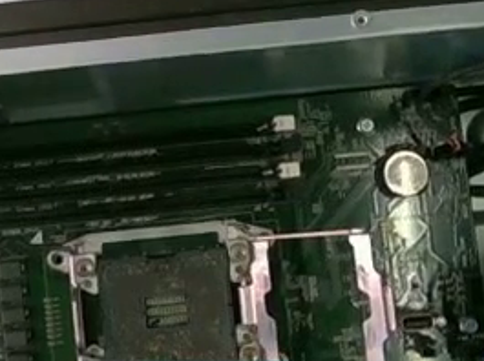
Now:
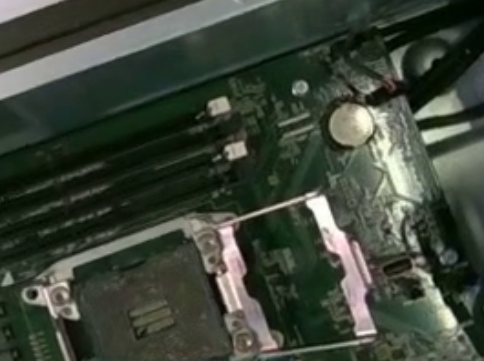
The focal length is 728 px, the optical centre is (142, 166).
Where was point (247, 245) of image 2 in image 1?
[276, 264]
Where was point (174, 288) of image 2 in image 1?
[195, 288]
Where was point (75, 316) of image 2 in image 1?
[94, 290]
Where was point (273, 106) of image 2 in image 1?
[334, 136]
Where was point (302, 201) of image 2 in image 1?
[342, 235]
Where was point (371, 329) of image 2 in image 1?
out of view
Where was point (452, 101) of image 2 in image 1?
out of view
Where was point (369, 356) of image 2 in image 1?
out of view
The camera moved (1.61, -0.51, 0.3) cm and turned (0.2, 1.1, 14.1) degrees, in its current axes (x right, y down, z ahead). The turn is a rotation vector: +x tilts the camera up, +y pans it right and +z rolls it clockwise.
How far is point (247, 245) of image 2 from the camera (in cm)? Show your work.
Same point in image 1: (276, 264)
Lens distortion: small
With the camera's turn undone = (276, 264) rotated by (-0.2, -1.1, -14.1) degrees = (282, 232)
Parallax in x = 282 - 247 = 35 px
Pixels from centre = 282 - 142 = 140 px
Depth = (focal length · move right - pixels from centre · move ahead) / parallax = (728 · 1.61 - 140 · 0.3) / 35 = (1172.08 - 42) / 35 = 1130.08 / 35 = 32.3 cm
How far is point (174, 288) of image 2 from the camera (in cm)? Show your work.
Same point in image 1: (195, 288)
Lens distortion: small
With the camera's turn undone = (195, 288) rotated by (-0.2, -1.1, -14.1) degrees = (210, 276)
Parallax in x = 210 - 174 = 36 px
Pixels from centre = 210 - 142 = 68 px
Depth = (focal length · move right - pixels from centre · move ahead) / parallax = (728 · 1.61 - 68 · 0.3) / 36 = (1172.08 - 20.4) / 36 = 1151.68 / 36 = 32.0 cm
